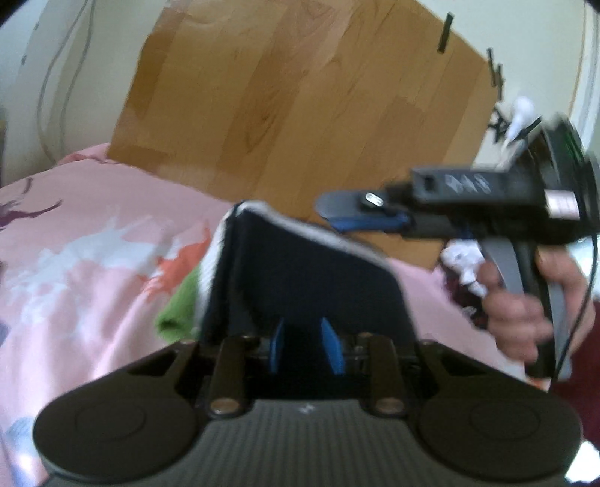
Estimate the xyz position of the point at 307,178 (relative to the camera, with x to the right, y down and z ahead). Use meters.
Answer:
(0.000, -0.153, 0.545)

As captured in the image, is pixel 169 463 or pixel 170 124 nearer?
pixel 169 463

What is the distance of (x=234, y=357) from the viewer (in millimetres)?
79

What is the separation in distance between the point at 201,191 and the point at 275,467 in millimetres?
549

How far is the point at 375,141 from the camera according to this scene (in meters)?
0.53

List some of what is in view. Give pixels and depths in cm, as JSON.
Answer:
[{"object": "wooden headboard panel", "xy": [300, 105], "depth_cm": 47.3}]

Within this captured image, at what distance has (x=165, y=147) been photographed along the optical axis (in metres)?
0.47

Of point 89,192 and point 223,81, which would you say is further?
point 223,81

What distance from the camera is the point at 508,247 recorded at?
0.14 m

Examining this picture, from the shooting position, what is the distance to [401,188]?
150 millimetres

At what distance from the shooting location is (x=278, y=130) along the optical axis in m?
0.49

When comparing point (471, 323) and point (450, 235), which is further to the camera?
point (471, 323)

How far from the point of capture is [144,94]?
40.0 cm

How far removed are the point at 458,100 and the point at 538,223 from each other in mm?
551

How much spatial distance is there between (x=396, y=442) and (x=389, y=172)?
0.58m

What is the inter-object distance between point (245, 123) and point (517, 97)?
27.09 inches

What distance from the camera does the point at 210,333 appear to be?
113mm

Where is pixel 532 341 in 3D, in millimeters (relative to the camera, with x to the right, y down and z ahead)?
(138, 53, 124)
